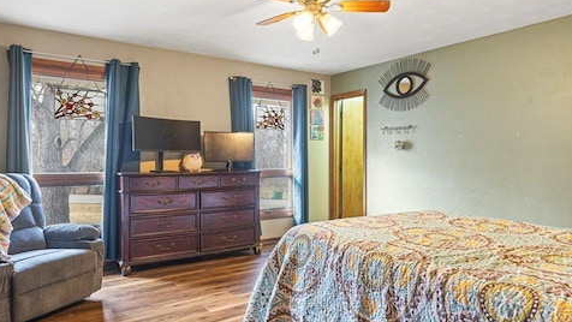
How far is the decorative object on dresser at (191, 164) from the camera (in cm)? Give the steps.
Edges: (179, 163), (203, 163)
Physical size ~ 27.6 cm
Size in the image = 203 - 179 = 24 px
Focal length ~ 410 px
Distance from the camera = focal length * physical size / size in the image = 410 * 27.6 / 24 = 471.5 cm
